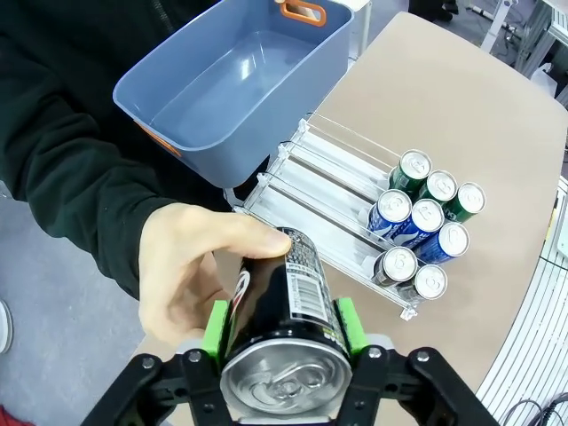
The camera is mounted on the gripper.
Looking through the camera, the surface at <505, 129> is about 62.8 centimeters away.
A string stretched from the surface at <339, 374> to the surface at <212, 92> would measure 42.1 centimeters.
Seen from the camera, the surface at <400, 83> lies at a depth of 68.4 centimeters.
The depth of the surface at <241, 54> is 45.2 centimeters.
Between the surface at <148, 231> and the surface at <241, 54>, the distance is 35.9 centimeters.
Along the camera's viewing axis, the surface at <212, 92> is 43.0 centimeters out.
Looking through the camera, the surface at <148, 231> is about 20.7 centimeters away.
